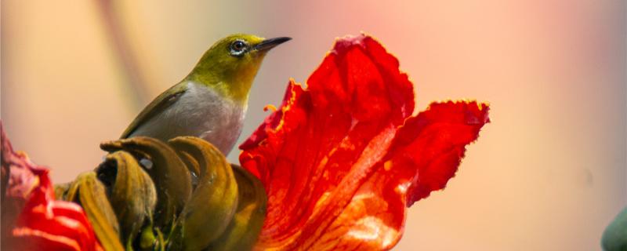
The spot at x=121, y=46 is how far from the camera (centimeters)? ~35.1cm
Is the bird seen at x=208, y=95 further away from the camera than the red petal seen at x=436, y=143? yes
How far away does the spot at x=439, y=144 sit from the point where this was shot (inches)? ~13.5in
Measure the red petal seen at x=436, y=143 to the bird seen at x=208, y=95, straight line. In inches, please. ~4.9in
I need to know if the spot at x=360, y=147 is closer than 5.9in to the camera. no
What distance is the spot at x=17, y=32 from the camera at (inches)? ~12.7in
